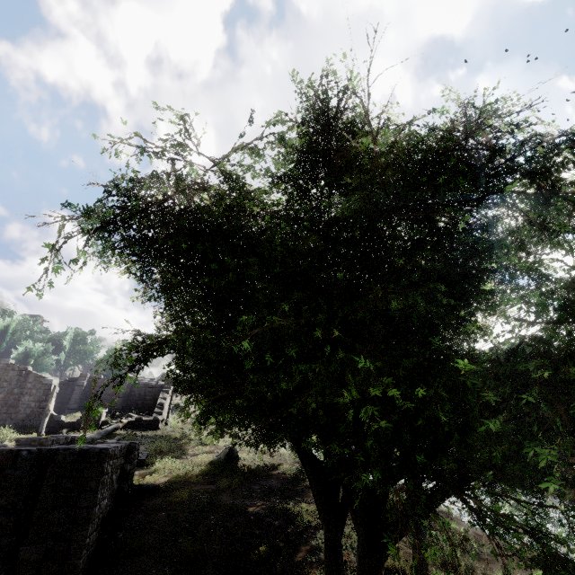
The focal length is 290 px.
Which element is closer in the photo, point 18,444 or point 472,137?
point 472,137

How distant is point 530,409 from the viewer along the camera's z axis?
2.06 meters

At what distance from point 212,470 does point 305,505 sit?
552 centimetres

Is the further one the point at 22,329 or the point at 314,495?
the point at 22,329

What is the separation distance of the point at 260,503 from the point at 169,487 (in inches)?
186

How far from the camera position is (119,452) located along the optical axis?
35.0 feet

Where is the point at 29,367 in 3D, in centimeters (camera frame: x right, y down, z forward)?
(-2217, 690, 2467)

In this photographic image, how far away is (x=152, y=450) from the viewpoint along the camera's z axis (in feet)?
59.9

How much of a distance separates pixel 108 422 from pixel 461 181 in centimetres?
3063

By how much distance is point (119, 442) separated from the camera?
11352mm

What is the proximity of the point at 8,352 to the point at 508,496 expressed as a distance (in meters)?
77.3

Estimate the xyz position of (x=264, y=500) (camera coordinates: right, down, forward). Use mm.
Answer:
(-895, 8332, 11227)

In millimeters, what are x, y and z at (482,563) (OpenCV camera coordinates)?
(5904, 8386, 8727)

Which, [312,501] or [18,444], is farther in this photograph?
[18,444]

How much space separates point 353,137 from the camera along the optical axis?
534 cm

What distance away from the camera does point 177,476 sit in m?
13.8

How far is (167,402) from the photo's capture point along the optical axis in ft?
105

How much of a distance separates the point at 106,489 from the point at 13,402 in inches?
903

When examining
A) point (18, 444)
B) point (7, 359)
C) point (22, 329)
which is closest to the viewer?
point (18, 444)

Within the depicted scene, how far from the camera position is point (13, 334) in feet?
186

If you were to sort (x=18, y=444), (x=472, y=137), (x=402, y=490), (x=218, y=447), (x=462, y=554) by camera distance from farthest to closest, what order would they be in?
(x=218, y=447), (x=18, y=444), (x=462, y=554), (x=472, y=137), (x=402, y=490)

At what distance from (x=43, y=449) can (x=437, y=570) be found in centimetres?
1119

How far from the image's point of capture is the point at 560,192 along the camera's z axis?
2334 millimetres
